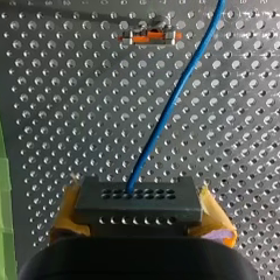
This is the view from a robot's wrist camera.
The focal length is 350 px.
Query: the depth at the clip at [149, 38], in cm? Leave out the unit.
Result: 22.2
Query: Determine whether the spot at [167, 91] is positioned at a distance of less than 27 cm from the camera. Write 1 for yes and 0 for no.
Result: 0
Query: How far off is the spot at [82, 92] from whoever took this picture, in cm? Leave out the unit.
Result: 40.5
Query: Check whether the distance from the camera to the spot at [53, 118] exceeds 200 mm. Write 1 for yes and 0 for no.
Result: 1
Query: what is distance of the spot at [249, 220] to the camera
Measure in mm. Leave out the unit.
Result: 443
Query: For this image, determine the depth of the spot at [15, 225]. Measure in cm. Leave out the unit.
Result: 48.0
